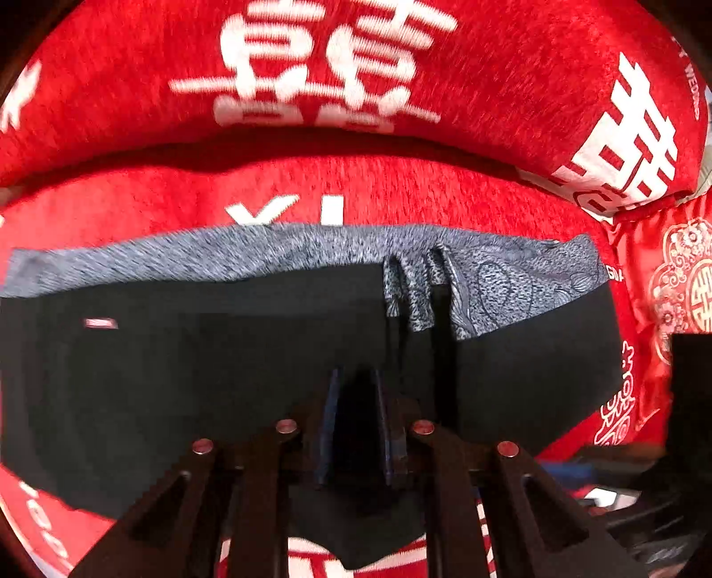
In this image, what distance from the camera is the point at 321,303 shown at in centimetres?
15.2

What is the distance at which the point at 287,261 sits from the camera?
15.4 centimetres

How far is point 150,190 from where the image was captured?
6.76 inches

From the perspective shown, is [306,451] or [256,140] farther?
[256,140]

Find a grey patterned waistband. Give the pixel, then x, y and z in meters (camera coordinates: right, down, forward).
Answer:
(266, 253), at (-0.053, -0.028, 0.151)

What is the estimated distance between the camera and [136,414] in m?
0.101

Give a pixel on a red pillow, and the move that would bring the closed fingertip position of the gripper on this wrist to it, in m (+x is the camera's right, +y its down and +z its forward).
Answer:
(356, 66), offset (-0.001, -0.195, 0.005)

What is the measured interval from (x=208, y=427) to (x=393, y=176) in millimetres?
234

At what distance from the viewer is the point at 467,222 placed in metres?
0.231

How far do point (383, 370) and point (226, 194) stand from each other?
19.2cm

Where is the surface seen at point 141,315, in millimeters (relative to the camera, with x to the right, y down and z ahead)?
(-116, 7, 114)

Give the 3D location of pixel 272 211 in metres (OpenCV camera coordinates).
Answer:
(-0.066, -0.071, 0.197)

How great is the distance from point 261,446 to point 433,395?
10.5 cm

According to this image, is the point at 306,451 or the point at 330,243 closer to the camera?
the point at 306,451

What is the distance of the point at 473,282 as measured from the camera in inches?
6.03

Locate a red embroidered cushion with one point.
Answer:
[681,284]

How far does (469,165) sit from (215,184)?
0.850 feet

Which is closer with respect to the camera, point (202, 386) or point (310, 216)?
point (202, 386)

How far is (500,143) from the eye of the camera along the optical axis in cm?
20.5

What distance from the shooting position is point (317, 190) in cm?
20.6

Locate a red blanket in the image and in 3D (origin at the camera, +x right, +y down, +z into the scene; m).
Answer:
[400, 187], at (0.038, -0.101, 0.223)
